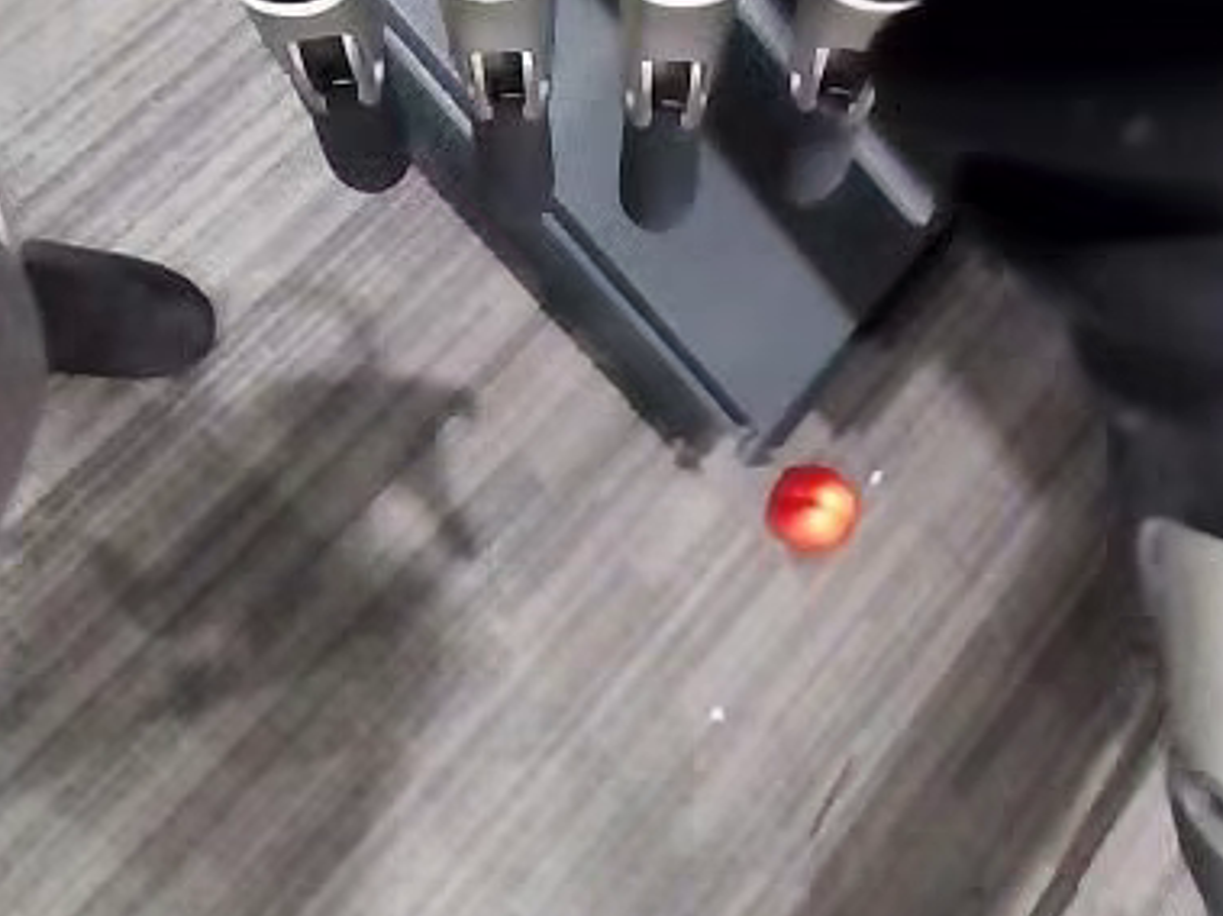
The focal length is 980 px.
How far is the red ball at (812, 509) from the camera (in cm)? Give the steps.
Physical size ≈ 6.1 cm
Edges: (766, 509), (863, 509)
Size in pixels = 863 − 766 = 97 px
Distance = focal length × physical size ÷ size in pixels = 980 × 6.1 ÷ 97 = 61.6 cm
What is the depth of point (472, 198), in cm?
59.5
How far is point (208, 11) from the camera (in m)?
0.55
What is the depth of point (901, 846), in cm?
70.5
